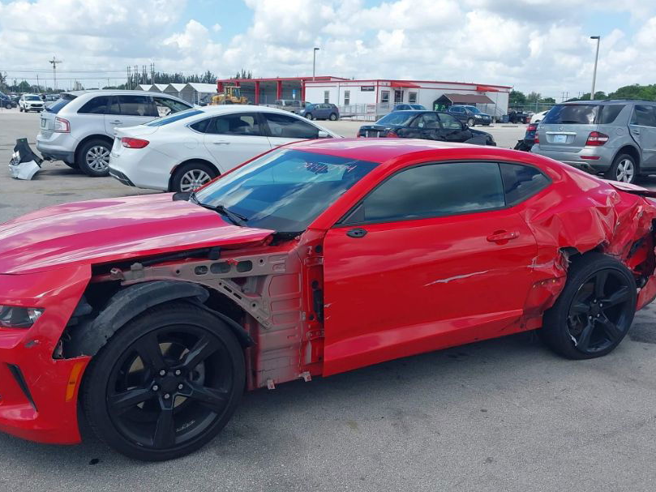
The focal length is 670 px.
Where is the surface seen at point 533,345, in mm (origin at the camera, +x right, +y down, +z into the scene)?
(1505, 732, 4956)

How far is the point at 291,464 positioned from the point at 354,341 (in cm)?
76

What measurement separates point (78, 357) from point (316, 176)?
1865mm

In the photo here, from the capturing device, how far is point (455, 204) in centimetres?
413

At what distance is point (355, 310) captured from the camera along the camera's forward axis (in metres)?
3.61

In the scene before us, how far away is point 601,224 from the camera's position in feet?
15.4

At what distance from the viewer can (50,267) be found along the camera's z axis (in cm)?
306

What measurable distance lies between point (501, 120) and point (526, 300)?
58875mm

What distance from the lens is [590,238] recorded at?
4598 millimetres

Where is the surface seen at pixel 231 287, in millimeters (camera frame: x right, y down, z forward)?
(-485, 208, 3341)

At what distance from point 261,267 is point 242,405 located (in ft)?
3.03

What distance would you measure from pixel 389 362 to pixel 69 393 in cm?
222

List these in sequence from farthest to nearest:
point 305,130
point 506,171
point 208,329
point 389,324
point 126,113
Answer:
point 126,113 → point 305,130 → point 506,171 → point 389,324 → point 208,329

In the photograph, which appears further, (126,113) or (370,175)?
(126,113)

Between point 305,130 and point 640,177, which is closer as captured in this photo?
point 305,130

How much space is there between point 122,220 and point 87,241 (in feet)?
1.46

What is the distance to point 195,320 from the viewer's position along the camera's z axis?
3160 mm

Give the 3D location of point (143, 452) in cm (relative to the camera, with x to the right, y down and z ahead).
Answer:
(-87, 98, 315)

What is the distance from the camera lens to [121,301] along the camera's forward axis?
3.03m

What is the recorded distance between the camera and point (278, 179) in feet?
14.3

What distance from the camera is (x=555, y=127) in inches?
519

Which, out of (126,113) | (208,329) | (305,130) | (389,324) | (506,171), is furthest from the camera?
(126,113)

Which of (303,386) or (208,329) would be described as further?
(303,386)
